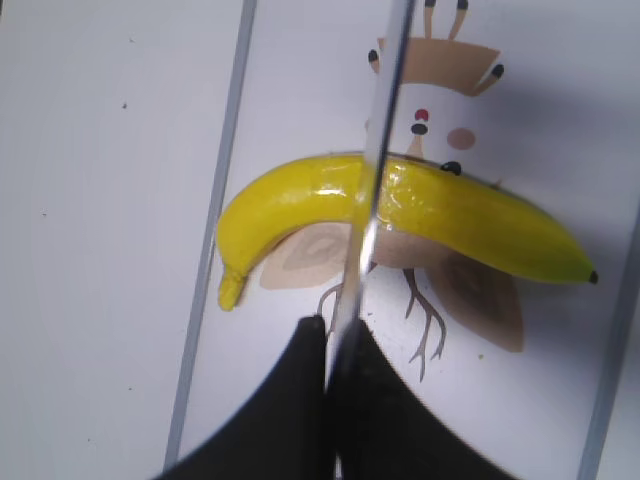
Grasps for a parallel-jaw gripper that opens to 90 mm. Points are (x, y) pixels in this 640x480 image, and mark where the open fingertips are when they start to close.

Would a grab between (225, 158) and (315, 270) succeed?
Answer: Yes

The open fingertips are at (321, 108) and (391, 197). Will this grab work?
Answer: No

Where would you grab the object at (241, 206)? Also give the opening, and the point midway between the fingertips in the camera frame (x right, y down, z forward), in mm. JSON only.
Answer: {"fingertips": [[250, 163], [309, 253]], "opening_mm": 57, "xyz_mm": [-23, -9, 257]}

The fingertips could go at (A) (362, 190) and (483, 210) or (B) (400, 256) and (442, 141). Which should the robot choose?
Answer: B

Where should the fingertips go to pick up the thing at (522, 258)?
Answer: [[451, 270], [507, 168]]

